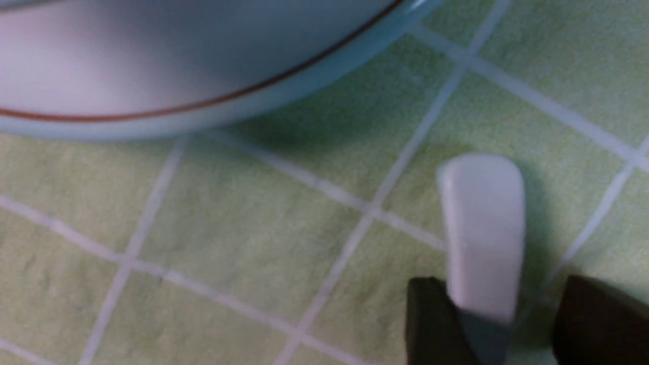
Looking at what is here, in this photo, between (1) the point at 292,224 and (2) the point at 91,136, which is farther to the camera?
(1) the point at 292,224

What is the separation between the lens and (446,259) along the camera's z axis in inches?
4.52

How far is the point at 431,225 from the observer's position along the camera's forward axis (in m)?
0.112

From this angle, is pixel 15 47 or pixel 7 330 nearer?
pixel 15 47

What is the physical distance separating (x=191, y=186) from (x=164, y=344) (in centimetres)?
4.7

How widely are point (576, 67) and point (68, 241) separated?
126mm

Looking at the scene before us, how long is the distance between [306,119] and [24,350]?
0.102 metres

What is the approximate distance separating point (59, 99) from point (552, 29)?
99 millimetres

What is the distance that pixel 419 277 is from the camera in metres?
0.117

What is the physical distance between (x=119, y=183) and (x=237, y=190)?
0.028 meters

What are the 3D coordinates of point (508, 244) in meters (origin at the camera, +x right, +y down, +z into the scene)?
(0.040, 0.012, 0.105)

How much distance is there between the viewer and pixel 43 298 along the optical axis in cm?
12.1

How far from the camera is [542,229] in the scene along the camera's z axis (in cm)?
11.2

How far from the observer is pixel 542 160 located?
0.106 metres

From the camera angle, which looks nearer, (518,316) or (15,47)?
(15,47)

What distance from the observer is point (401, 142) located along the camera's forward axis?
0.345 ft

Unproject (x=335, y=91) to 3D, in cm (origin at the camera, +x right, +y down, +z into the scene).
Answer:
(0.0, -2.2, 10.2)

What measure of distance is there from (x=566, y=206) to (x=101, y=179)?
0.111m

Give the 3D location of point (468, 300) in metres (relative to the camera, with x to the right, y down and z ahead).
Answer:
(0.031, 0.026, 0.108)

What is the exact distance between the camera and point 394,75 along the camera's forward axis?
100 millimetres

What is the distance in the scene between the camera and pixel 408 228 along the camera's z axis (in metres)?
0.112
